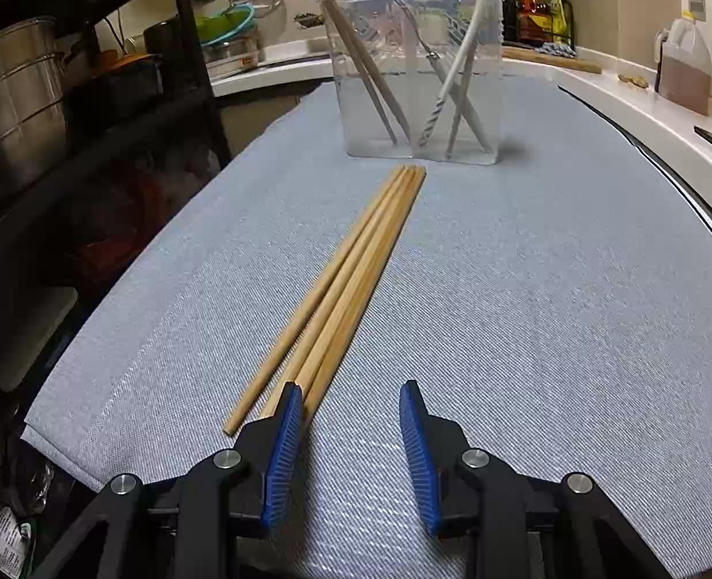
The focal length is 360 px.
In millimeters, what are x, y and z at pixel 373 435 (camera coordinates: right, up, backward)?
(6, -52, -119)

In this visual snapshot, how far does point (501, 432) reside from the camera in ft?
0.371

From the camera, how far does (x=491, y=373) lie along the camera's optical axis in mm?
133

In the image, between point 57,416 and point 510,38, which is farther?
point 510,38

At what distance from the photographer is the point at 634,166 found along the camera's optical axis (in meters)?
0.271

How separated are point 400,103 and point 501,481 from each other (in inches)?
11.59

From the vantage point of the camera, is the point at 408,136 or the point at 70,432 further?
the point at 408,136

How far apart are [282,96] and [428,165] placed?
628 mm

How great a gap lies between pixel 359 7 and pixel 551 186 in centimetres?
21.2

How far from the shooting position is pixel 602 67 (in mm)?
638

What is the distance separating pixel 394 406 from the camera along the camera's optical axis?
12.7cm

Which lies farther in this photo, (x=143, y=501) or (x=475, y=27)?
(x=475, y=27)

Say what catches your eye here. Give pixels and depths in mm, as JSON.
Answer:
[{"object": "grey-blue cloth", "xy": [553, 287], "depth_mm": 163}]

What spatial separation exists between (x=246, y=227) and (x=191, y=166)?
794 mm

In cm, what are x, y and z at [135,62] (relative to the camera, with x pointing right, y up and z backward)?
(-45.3, 48.2, -51.9)

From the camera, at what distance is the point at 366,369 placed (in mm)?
142

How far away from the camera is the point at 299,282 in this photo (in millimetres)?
187

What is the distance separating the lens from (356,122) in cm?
30.1
